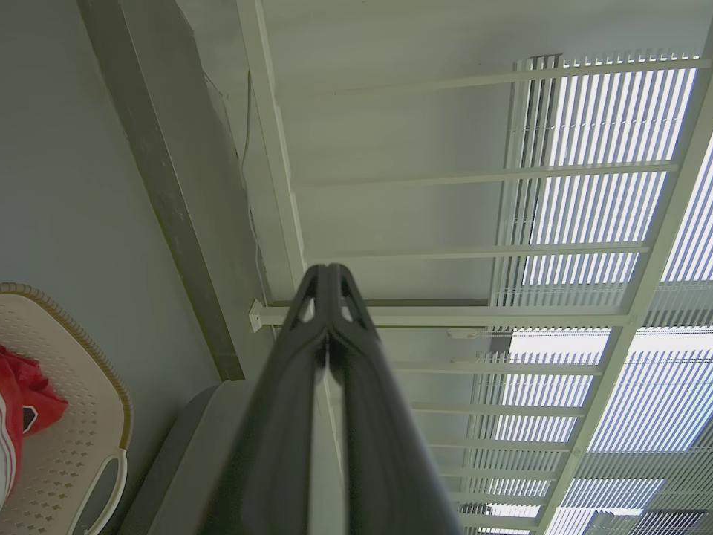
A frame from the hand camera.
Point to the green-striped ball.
Not visible
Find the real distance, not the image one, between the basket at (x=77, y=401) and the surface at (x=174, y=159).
Roughly 430mm
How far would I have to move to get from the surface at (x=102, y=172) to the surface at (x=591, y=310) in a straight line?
Roughly 1109mm
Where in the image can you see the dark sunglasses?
Dark sunglasses not found
